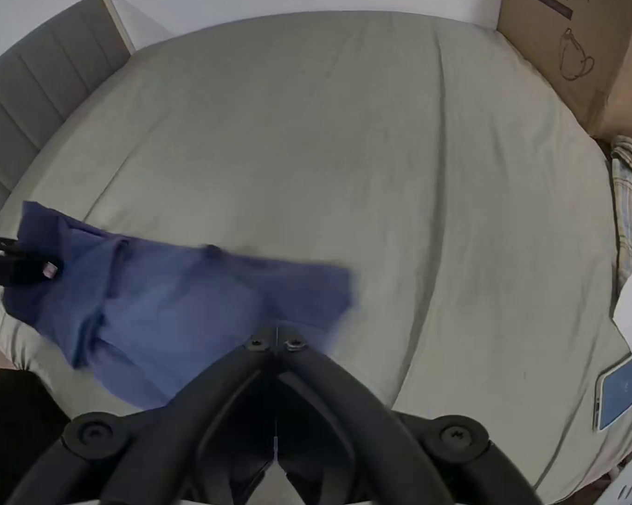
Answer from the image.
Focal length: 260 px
Query: How far away does the surface at column 130, row 236 sit from the point where this was shot, in cm? Just the number.
Result: 28.1
Query: The surface at column 130, row 236 to the surface at column 109, row 407, how far, in cm? Just the number.
Result: 21.3
Query: How far does the surface at column 109, row 407 lie from the point of view of this shot, in cm? Just the number.
Result: 18.7
Query: How much is the distance from the surface at column 146, row 350 to the surface at column 157, row 41, in cm? Just the number.
Result: 121.8
